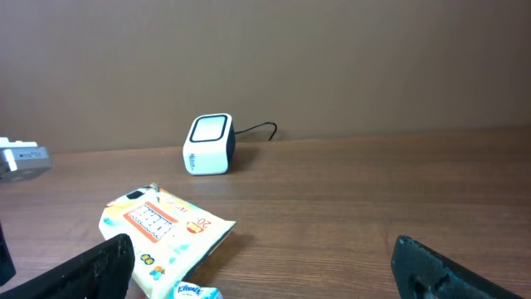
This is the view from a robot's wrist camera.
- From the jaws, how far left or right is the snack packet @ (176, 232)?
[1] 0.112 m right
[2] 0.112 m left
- 2
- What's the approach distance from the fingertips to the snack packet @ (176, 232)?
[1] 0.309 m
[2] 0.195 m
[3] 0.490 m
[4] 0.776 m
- 2
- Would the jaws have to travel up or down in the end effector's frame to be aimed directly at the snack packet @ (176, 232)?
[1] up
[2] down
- 2
